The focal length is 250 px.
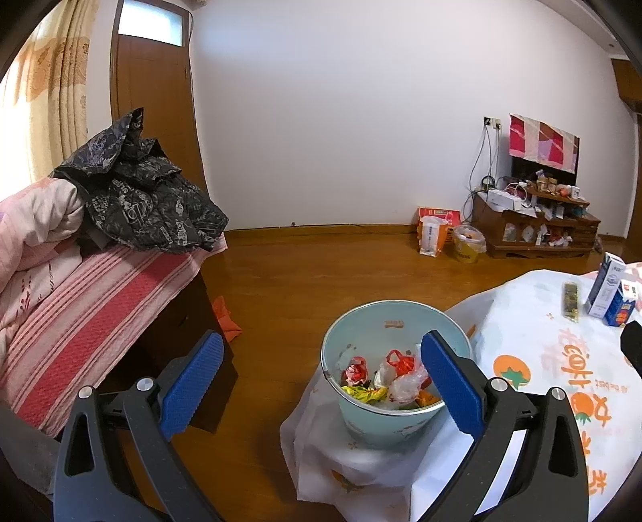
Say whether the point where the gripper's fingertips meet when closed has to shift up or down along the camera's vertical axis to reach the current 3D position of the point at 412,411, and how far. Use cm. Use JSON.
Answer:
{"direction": "down", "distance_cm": 13.6}

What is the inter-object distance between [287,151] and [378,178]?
0.778 metres

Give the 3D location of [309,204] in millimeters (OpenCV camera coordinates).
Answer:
(-108, -513, 2099)

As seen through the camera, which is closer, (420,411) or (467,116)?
(420,411)

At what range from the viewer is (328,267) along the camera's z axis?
67.70 inches

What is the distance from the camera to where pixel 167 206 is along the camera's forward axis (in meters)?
0.446

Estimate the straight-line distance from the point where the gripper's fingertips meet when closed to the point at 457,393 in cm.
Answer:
7.9

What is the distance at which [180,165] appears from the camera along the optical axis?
1613mm

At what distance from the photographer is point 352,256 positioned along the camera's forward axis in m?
1.825

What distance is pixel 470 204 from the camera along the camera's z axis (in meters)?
1.853

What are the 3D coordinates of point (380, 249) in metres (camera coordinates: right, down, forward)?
(0.454, -0.108, 1.862)

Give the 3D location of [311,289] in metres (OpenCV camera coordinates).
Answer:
(-0.064, 0.157, 1.518)

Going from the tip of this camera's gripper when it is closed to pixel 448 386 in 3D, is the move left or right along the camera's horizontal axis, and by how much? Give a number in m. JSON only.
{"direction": "right", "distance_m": 0.048}

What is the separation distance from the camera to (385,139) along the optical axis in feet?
5.621

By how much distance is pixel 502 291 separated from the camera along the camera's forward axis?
38.5 centimetres

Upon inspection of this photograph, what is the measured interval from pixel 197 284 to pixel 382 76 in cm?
187.8

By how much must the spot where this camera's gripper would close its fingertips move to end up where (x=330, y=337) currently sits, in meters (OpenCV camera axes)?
(0.014, 0.077, 0.236)

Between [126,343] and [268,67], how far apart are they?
2.066 meters

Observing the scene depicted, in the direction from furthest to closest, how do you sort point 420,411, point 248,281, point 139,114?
point 248,281 → point 139,114 → point 420,411

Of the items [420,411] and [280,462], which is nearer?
[420,411]

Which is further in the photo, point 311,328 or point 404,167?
point 404,167

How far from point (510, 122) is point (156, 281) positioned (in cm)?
252.6

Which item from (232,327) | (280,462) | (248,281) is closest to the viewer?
(280,462)

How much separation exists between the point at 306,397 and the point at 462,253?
151.6cm

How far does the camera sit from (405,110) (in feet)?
5.132

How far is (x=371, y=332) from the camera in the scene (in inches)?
17.36

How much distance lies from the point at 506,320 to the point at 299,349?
94.8 cm
